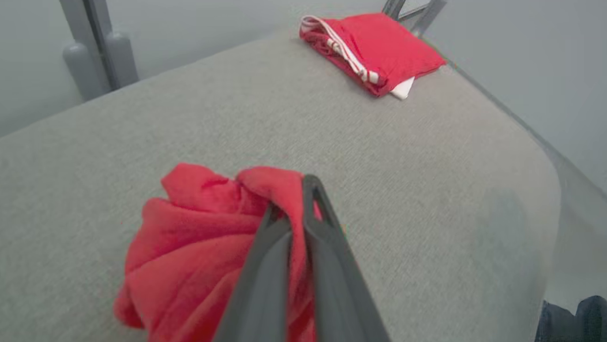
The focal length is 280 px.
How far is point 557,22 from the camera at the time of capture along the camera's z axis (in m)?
0.775

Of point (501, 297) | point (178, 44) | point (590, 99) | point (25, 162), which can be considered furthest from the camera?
point (590, 99)

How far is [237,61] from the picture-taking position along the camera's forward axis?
35.6 centimetres

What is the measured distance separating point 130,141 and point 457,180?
14.26 inches

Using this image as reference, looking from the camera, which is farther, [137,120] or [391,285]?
[137,120]

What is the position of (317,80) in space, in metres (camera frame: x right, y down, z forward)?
(0.018, -0.117, 0.366)

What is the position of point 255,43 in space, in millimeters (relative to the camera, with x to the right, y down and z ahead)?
(-67, -177, 389)

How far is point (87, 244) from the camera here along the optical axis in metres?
0.202

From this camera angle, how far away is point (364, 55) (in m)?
0.390

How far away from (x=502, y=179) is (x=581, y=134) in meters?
0.784

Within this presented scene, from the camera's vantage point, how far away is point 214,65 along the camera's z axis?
1.128ft

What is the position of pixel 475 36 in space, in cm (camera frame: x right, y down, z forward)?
(59.9, -46.9, 95.5)

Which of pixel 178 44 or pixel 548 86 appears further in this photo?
pixel 548 86

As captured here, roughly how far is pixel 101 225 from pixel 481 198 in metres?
0.398

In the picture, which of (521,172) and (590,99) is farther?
(590,99)

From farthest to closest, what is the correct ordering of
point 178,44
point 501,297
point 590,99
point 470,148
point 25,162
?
1. point 590,99
2. point 178,44
3. point 470,148
4. point 501,297
5. point 25,162

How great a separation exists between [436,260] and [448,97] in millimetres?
276

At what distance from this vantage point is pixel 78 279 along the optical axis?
18.9 cm

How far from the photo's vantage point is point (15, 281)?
7.06 inches

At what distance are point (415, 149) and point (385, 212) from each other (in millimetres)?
108

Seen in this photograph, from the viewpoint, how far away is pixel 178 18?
534 mm

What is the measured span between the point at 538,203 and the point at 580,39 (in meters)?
0.726

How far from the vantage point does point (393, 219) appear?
283mm
